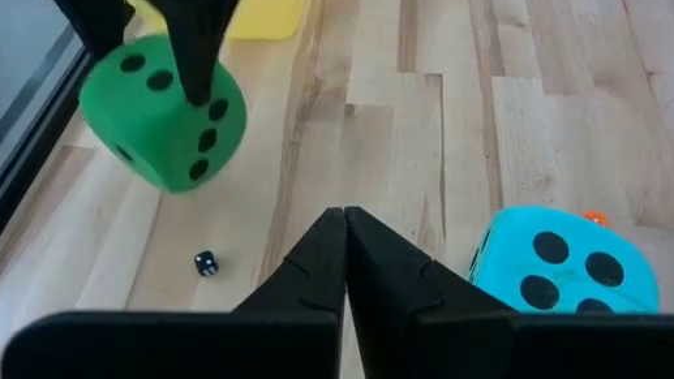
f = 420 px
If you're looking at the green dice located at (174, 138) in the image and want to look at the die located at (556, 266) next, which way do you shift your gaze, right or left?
right

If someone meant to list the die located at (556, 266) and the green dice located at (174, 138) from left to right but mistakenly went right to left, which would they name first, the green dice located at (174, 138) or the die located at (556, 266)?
the die

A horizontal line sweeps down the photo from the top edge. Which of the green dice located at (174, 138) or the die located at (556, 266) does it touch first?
the green dice

